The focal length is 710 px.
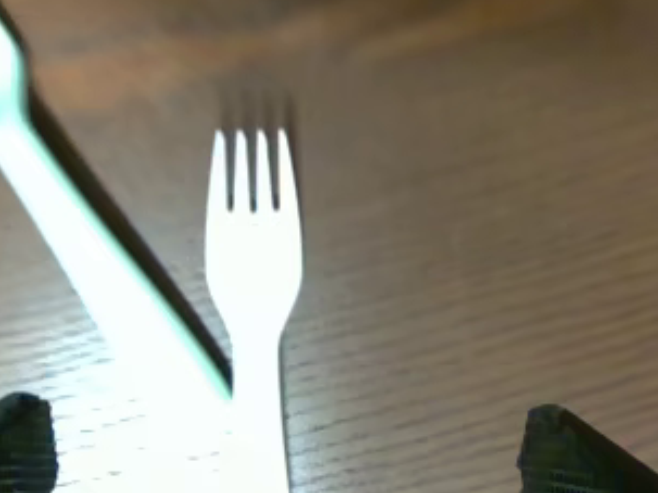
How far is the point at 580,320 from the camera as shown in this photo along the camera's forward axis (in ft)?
0.697

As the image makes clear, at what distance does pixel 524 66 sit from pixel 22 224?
0.471 ft

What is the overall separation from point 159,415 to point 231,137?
3.29 inches

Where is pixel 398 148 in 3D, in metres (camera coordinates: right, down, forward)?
(0.019, -0.027, 0.194)

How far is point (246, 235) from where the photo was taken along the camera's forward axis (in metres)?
0.193

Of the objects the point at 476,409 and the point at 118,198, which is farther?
the point at 476,409

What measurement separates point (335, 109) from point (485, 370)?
0.089 meters

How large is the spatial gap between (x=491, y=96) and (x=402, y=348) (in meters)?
0.076

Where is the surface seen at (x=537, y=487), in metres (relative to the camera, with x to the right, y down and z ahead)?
(0.027, 0.031, 0.094)

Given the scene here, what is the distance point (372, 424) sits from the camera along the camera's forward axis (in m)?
0.214

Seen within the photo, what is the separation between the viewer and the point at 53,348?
19.7 cm

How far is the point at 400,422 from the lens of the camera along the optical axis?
0.703ft

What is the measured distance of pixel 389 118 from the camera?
0.628ft

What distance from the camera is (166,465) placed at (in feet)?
0.689

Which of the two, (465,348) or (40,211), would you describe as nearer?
(40,211)

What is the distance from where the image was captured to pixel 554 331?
213 mm

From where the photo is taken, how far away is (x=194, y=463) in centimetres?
21.1

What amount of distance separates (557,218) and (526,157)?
0.066 ft

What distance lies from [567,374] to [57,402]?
0.150 meters

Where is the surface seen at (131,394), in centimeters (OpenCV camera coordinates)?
(-5.7, 4.2, 20.3)

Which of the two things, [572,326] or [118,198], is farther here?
[572,326]
